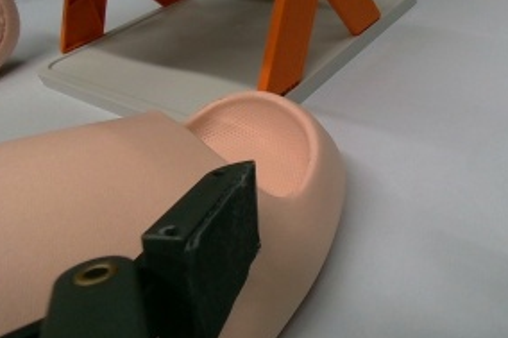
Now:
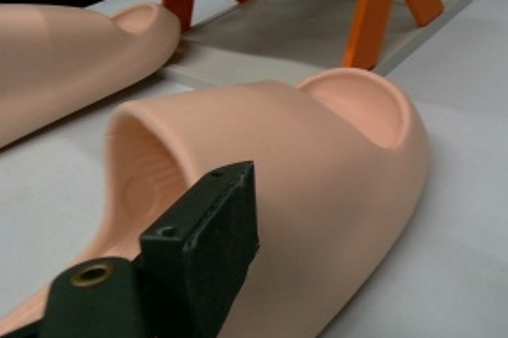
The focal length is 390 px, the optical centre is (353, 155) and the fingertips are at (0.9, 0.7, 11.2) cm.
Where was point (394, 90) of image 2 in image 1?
[304, 120]
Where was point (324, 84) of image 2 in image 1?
[230, 110]
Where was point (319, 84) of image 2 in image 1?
[224, 110]
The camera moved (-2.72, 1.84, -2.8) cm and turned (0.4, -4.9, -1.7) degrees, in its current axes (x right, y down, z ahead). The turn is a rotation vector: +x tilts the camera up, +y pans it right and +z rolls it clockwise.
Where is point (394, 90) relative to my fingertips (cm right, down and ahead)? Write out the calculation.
Same point in image 1: (304, 120)
Lens distortion: small
Corrected for the turn = (304, 120) rotated by (-0.4, 4.9, 1.7) degrees = (339, 122)
Disparity in x = 339 - 394 = -55 px
Pixels from centre = 339 - 353 = -14 px
Depth = (focal length * move right - pixels from centre * move ahead) / disparity = (390 * (-2.72) - (-14) * (-2.8)) / (-55) = (-1060.8 - 39.2) / (-55) = -1100 / (-55) = 20.0 cm
Right of the camera = (x - centre x) * depth / focal length = (394 - 353) * 20.0 / 390 = 2.1 cm
Down from the camera = (y - centre y) * depth / focal length = (90 - 155) * 20.0 / 390 = -3.3 cm
Offset = (right, down, depth) - fingertips = (2.1, -3.3, 20.0) - (0.9, 0.7, 11.2) = (1.2, -4.0, 8.8) cm
If I closed now, would that point be between the fingertips? no
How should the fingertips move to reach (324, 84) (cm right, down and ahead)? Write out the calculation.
Same point in image 1: (230, 110)
Lens distortion: small
Corrected for the turn = (230, 110) rotated by (-0.4, 4.9, 1.7) degrees = (267, 111)
Disparity in x = 267 - 324 = -57 px
Pixels from centre = 267 - 353 = -86 px
Depth = (focal length * move right - pixels from centre * move ahead) / disparity = (390 * (-2.72) - (-86) * (-2.8)) / (-57) = (-1060.8 - 240.8) / (-57) = -1301.6 / (-57) = 22.8 cm
Right of the camera = (x - centre x) * depth / focal length = (324 - 353) * 22.8 / 390 = -1.7 cm
Down from the camera = (y - centre y) * depth / focal length = (84 - 155) * 22.8 / 390 = -4.2 cm
Offset = (right, down, depth) - fingertips = (-1.7, -4.2, 22.8) - (0.9, 0.7, 11.2) = (-2.6, -4.9, 11.6) cm
If I closed now, would that point be between the fingertips? no
